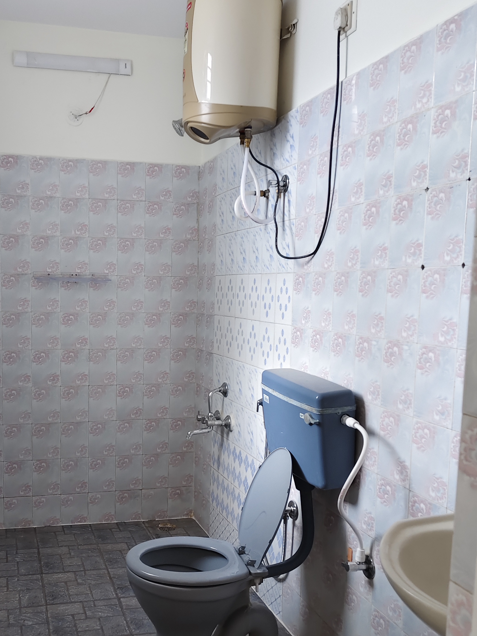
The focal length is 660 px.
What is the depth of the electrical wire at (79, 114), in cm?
341.3
